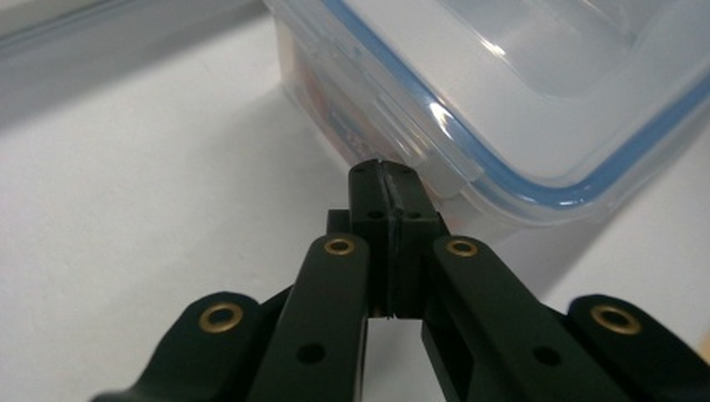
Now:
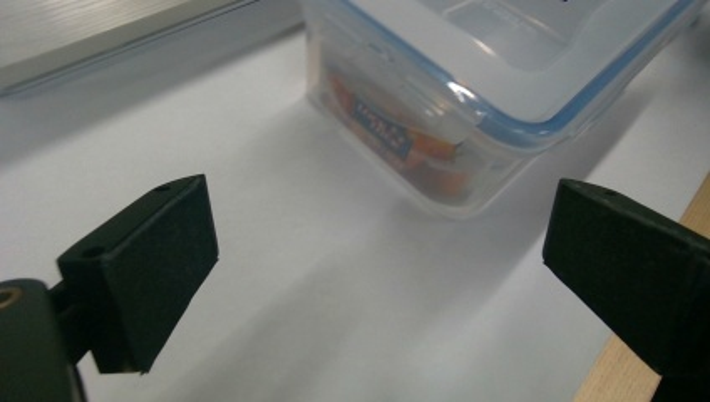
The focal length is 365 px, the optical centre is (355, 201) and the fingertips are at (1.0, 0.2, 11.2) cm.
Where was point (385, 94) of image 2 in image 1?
[361, 109]
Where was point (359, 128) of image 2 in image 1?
[334, 135]
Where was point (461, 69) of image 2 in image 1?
[455, 87]
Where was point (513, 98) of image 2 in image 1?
[526, 142]
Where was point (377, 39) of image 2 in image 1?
[344, 33]
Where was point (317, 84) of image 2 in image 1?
[290, 74]
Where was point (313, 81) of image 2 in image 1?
[287, 69]
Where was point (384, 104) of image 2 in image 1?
[357, 119]
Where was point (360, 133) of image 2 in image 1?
[336, 142]
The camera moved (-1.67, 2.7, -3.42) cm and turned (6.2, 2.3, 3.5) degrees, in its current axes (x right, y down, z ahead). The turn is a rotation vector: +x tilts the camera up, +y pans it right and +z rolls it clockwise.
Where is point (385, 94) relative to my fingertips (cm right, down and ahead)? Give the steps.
Match in image 1: (361, 109)
Lens distortion: small
Without the rotation = (361, 109) rotated by (-6.2, -2.3, -3.5) degrees = (342, 150)
Shift in y = 150 - 94 = 56 px
Pixels from centre = 150 - 201 = -51 px
Depth = (focal length * move down - pixels from centre * move ahead) / shift = (365 * 2.7 - (-51) * (-3.42)) / 56 = (985.5 - 174.42) / 56 = 811.08 / 56 = 14.5 cm
Right of the camera = (x - centre x) * depth / focal length = (385 - 355) * 14.5 / 365 = 1.2 cm
Down from the camera = (y - centre y) * depth / focal length = (94 - 201) * 14.5 / 365 = -4.3 cm
Offset = (right, down, depth) - fingertips = (1.2, -4.3, 14.5) - (1.0, 0.2, 11.2) = (0.2, -4.5, 3.3) cm
Would closing now pinch that exact spot? no
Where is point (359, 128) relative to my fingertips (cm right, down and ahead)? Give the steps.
Match in image 1: (334, 135)
Lens distortion: small
Without the rotation = (334, 135) rotated by (-6.2, -2.3, -3.5) degrees = (317, 177)
Shift in y = 177 - 128 = 49 px
Pixels from centre = 177 - 201 = -24 px
Depth = (focal length * move down - pixels from centre * move ahead) / shift = (365 * 2.7 - (-24) * (-3.42)) / 49 = (985.5 - 82.08) / 49 = 903.42 / 49 = 18.4 cm
Right of the camera = (x - centre x) * depth / focal length = (359 - 355) * 18.4 / 365 = 0.2 cm
Down from the camera = (y - centre y) * depth / focal length = (128 - 201) * 18.4 / 365 = -3.7 cm
Offset = (right, down, depth) - fingertips = (0.2, -3.7, 18.4) - (1.0, 0.2, 11.2) = (-0.8, -3.9, 7.2) cm
Would closing now pinch that exact spot? no
